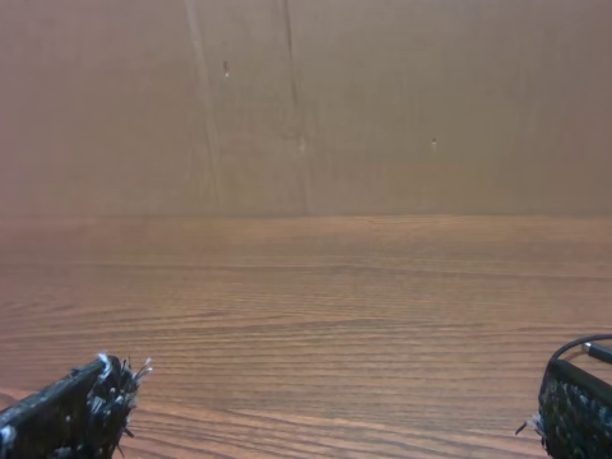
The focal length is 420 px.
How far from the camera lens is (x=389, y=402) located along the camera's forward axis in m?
0.312

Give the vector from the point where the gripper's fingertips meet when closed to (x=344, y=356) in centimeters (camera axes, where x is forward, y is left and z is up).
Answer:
(27.0, -2.7, -7.8)

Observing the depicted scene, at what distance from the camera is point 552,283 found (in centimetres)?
41.9

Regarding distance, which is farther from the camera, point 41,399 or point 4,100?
point 4,100

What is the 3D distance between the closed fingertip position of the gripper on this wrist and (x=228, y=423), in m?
0.255

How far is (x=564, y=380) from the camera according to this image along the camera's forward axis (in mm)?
83

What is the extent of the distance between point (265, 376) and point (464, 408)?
16.2 cm

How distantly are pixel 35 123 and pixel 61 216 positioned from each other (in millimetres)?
166

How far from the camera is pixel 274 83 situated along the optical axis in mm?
596

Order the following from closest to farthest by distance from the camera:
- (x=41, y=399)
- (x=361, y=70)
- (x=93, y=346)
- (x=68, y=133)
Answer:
(x=41, y=399) → (x=93, y=346) → (x=361, y=70) → (x=68, y=133)

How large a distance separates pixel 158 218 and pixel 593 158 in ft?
2.210

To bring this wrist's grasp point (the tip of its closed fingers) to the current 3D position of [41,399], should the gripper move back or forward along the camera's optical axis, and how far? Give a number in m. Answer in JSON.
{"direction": "back", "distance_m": 0.022}

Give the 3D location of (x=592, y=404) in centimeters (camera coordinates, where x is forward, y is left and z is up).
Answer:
(7.4, -5.4, -3.3)

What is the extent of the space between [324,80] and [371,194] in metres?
0.178

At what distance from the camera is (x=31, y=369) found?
0.404m

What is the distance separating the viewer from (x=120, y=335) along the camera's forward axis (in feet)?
1.422

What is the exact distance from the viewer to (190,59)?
0.612 m

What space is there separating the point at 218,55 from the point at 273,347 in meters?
0.427

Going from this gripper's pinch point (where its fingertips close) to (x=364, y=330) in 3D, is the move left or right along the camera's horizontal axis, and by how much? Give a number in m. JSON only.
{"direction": "right", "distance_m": 0.048}

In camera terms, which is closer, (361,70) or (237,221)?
(361,70)

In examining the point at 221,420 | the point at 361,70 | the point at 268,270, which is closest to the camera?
the point at 221,420

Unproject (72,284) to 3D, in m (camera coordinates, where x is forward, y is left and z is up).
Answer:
(0.542, 0.292, -0.070)

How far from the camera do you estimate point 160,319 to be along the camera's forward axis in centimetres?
45.1

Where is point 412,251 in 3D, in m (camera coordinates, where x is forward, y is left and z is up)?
(0.518, -0.136, -0.028)

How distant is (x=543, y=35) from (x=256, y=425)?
0.541 metres

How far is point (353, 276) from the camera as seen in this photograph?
0.483m

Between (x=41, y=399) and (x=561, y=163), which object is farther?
(x=561, y=163)
